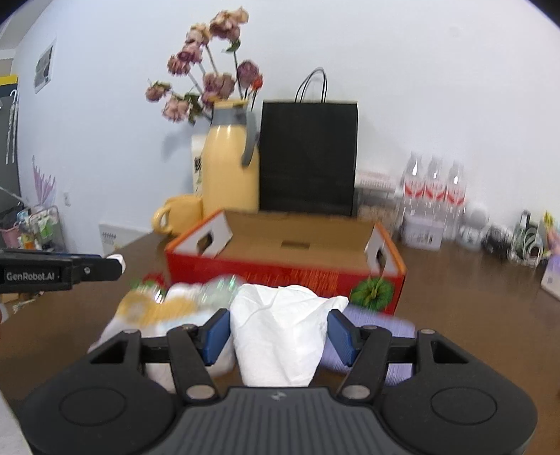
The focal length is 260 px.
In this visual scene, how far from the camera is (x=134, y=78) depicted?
0.862 meters

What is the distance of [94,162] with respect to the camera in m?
1.073

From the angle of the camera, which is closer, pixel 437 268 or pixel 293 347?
pixel 293 347

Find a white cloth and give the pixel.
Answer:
(282, 333)

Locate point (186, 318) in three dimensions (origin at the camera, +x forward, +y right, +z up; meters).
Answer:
(0.222, -0.087, -0.083)

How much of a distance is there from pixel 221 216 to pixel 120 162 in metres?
0.799

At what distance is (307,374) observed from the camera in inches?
4.37

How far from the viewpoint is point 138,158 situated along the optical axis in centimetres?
96.6

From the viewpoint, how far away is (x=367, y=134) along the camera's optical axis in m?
0.679

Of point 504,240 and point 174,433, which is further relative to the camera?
point 504,240

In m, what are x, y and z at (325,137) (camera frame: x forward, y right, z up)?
(0.617, 0.110, 0.222)

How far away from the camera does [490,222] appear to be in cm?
60.8

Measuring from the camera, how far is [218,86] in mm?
559

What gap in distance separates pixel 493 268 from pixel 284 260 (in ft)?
1.675

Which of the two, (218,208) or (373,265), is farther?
(218,208)

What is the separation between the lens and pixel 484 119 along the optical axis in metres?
0.536

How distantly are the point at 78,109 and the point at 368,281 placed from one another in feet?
5.198

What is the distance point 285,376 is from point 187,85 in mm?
965
